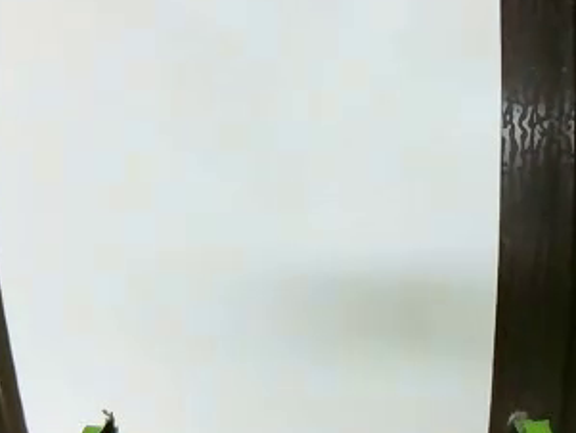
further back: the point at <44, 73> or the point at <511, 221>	The point at <44, 73>
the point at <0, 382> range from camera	30.8 cm
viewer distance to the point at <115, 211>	25.1 cm
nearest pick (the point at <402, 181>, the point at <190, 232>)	The point at <402, 181>
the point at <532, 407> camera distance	19.8 cm
